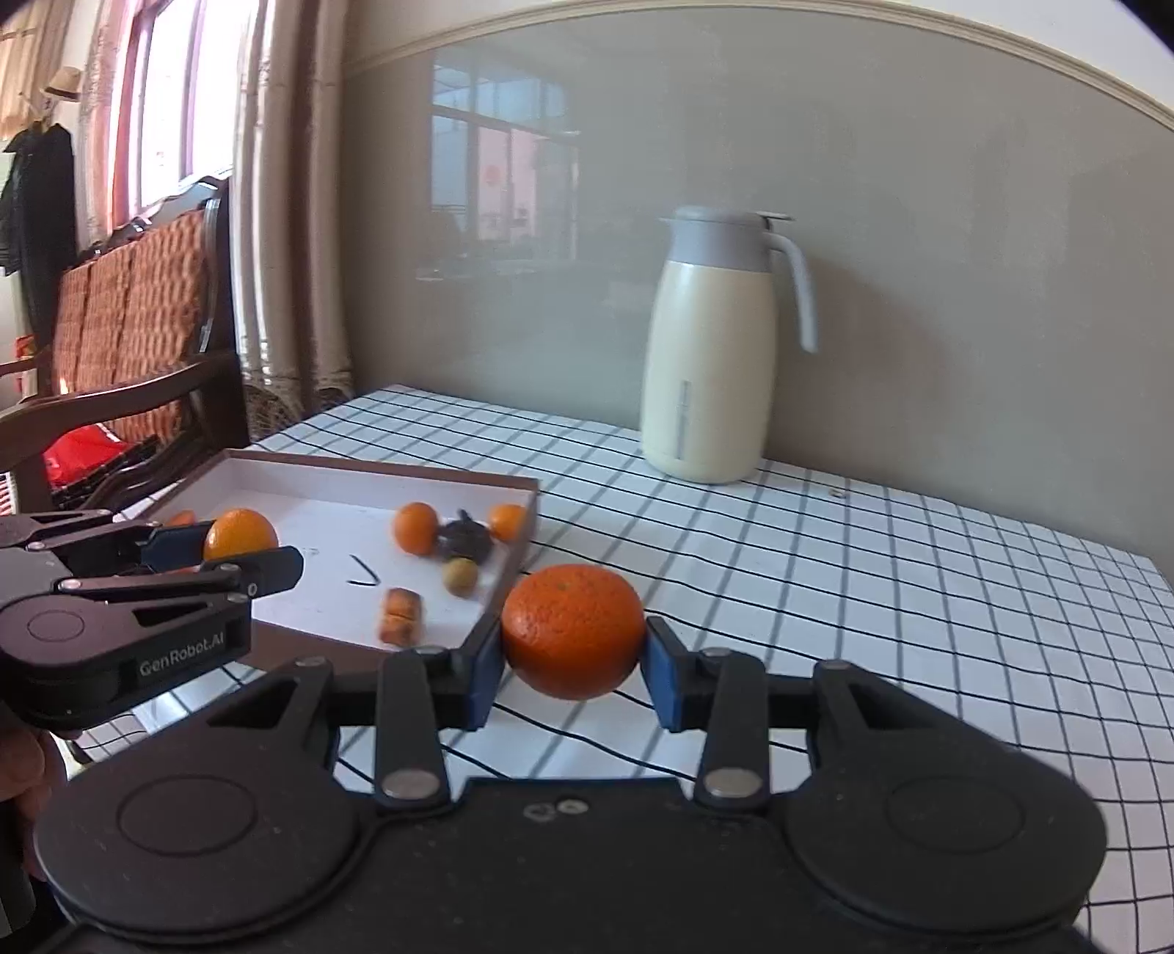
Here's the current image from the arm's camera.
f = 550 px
Which one is farther, camera-wise: the dark wrinkled fruit located at (462, 538) or the shallow cardboard tray? Answer in JSON. Answer: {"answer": "shallow cardboard tray"}
What depth would a depth sensor at the camera report for the jug? Report lengths in inches. Answer in JSON. Answer: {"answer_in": 18.9}
Tell me the width of the dark wrinkled fruit located at (462, 538) in the real world. Report lengths in inches. Answer in JSON. Answer: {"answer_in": 1.6}
